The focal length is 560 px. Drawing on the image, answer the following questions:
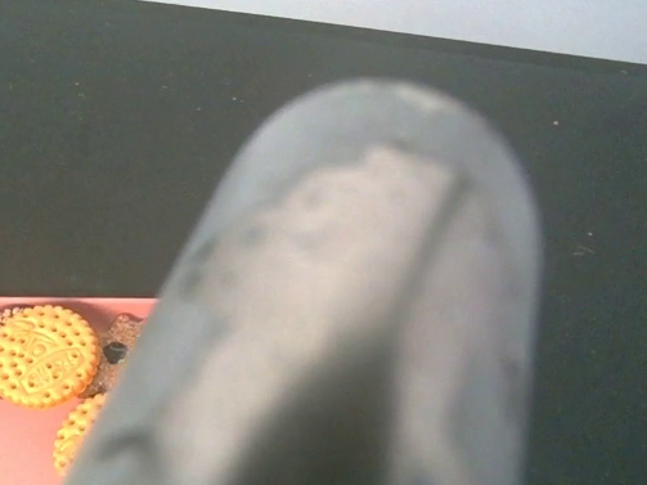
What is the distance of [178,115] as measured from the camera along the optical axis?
0.35 m

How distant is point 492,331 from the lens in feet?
0.99

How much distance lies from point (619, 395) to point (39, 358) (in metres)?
0.28

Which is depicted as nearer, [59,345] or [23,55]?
[59,345]

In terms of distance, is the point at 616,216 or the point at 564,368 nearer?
the point at 564,368

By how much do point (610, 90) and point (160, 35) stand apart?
32.2 cm

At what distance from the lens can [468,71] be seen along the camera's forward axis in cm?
41.7

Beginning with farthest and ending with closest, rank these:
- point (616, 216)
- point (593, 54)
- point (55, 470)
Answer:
point (593, 54), point (616, 216), point (55, 470)

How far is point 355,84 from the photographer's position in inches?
15.47

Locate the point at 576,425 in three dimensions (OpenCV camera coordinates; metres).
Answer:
(0.121, 0.089, 0.286)

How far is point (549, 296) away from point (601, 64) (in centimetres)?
22.3

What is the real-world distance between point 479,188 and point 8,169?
286mm

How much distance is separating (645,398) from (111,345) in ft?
0.87

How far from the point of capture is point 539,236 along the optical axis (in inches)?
13.62

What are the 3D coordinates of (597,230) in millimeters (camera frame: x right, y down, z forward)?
(159, -6, 354)

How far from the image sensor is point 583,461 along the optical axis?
27.6 cm

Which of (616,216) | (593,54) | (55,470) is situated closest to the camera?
(55,470)

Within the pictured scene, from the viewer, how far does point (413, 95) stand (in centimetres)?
39.5

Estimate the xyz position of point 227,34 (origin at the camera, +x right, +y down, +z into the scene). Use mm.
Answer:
(-71, -152, 405)

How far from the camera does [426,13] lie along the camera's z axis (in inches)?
17.46

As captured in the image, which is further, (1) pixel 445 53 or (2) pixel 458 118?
(1) pixel 445 53

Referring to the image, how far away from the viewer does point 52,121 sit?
1.104 feet

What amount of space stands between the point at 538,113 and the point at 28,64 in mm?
349
